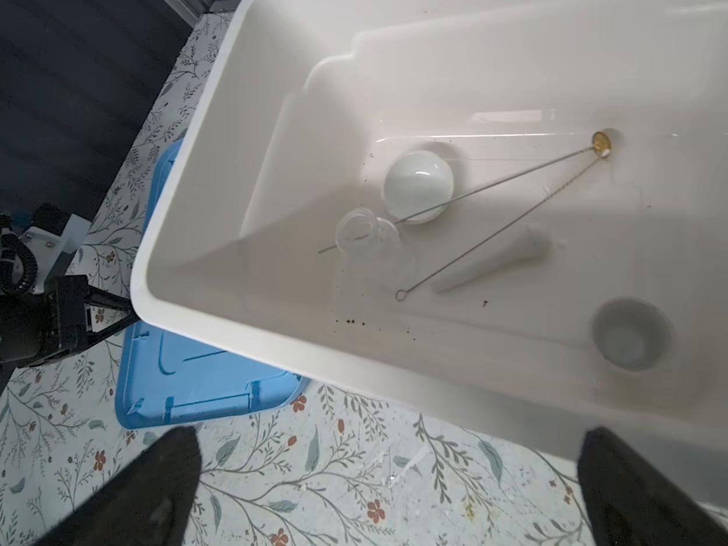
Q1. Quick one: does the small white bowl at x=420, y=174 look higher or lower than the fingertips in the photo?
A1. The small white bowl at x=420, y=174 is higher in the photo.

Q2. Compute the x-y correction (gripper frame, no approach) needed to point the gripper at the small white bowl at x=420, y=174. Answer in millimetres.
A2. It's 31 mm to the right and 34 mm down.

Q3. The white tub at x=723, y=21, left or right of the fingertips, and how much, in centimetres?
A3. My estimate is 18.3 cm to the right.

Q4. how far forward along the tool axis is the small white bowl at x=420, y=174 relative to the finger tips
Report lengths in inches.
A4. Close to 10.9 in.

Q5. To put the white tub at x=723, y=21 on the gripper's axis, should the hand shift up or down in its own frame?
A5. In the tool frame, pointing straight at the white tub at x=723, y=21 requires the gripper to move up.

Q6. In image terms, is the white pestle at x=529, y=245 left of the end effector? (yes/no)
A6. No.

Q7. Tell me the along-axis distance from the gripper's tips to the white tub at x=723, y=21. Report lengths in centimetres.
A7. About 17.2 cm.

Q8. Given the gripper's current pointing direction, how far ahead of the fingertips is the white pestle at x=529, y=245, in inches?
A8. Around 8.1 in to go.

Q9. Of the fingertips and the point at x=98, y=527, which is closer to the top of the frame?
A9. The fingertips are nearer the top of the frame than the point at x=98, y=527.

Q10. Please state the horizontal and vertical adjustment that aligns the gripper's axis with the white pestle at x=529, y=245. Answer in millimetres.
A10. The alignment correction needed for the white pestle at x=529, y=245 in the end effector's frame is 113 mm to the right and 65 mm down.

